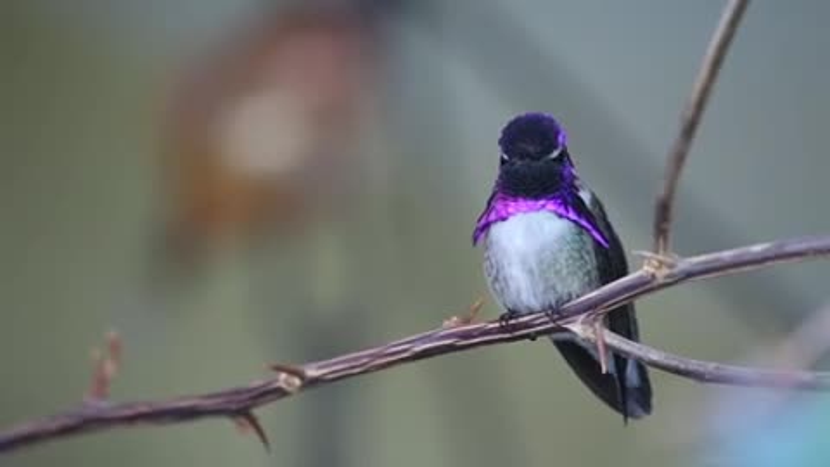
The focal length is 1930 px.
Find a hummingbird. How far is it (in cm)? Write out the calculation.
Location: (555, 251)
Opposite edges: (507, 123), (625, 421)
Size in the image = √((625 − 507)² + (421 − 123)²) = 321 px
True size ≈ 7.7 cm
Distance = focal length × true size ÷ size in the image = 1930 × 7.7 ÷ 321 = 46.3 cm
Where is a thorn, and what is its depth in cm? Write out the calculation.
Location: (104, 367)
Opposite edges: (94, 402), (114, 331)
Size in the image = √((114 − 94)² + (402 − 331)²) = 74 px
True size ≈ 1.7 cm
Distance = focal length × true size ÷ size in the image = 1930 × 1.7 ÷ 74 = 44.3 cm
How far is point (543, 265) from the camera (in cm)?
50.5
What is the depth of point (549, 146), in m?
0.435
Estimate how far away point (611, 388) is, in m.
0.469
